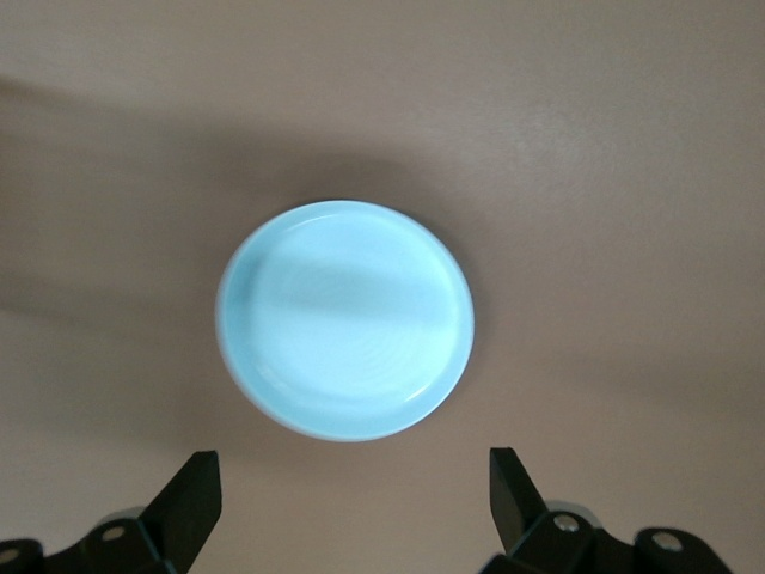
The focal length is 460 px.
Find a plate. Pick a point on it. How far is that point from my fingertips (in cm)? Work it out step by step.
Where the fingertips would meet: at (355, 457), depth: about 16.4 cm
Plate: at (343, 313), depth: about 34.6 cm
Ahead = object depth - fingertip depth = 34.6 - 16.4 = 18.2 cm
Right of the fingertips: about -2.0 cm
Down from the fingertips: about -4.1 cm
Straight-line distance = sqrt(ahead^2 + right^2 + down^2) = sqrt(18.2^2 + (-2.0)^2 + (-4.1)^2) = 18.8 cm
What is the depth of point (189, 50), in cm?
30.1
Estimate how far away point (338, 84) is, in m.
0.302
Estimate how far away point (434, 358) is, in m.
0.350
